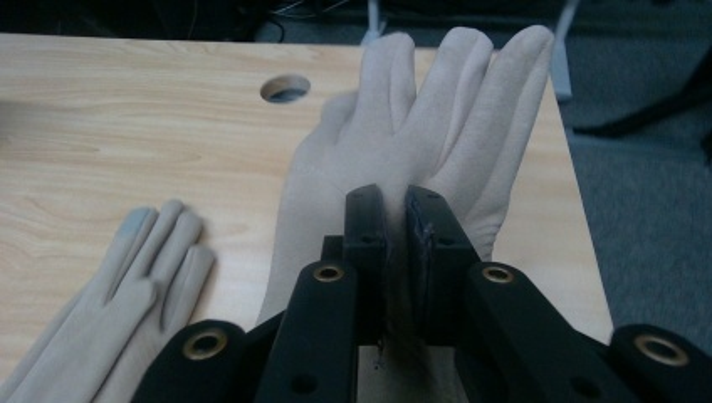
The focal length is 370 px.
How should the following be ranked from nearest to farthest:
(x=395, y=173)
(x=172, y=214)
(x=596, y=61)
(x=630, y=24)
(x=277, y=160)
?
(x=395, y=173)
(x=172, y=214)
(x=277, y=160)
(x=596, y=61)
(x=630, y=24)

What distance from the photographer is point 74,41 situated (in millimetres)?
452

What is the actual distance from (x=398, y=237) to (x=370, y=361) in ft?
0.105

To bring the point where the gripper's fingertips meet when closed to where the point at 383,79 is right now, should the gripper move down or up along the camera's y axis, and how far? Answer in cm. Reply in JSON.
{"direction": "up", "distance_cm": 5.5}

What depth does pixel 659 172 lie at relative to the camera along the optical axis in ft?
3.486

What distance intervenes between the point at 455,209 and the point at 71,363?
210 mm

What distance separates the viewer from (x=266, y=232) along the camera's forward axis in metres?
0.250

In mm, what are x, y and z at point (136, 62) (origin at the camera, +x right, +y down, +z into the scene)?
(-247, -156, 410)

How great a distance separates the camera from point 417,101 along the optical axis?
135 mm

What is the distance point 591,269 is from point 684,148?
49.93 inches

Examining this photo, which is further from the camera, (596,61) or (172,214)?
(596,61)

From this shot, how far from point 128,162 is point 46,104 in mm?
150

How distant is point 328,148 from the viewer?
0.127 meters

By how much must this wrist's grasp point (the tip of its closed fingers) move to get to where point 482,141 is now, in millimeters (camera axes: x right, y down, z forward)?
(33, -26, 7)

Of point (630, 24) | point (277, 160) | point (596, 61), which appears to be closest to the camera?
point (277, 160)

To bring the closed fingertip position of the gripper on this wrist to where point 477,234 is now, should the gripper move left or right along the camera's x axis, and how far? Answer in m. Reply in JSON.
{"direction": "right", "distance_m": 0.027}

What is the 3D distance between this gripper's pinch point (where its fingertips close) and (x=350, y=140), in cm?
3.2

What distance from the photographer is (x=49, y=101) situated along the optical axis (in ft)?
1.212

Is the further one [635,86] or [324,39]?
[324,39]

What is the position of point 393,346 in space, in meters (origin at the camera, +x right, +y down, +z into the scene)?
(0.009, 0.035, 0.088)

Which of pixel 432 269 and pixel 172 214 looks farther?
pixel 172 214

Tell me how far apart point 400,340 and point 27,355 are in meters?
0.230

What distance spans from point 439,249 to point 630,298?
3.310ft

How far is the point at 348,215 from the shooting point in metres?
0.088

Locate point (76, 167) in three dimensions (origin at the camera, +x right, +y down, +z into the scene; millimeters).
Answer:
(-235, -29, 305)

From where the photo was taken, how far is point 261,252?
240 millimetres

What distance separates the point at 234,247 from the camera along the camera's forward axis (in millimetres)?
244
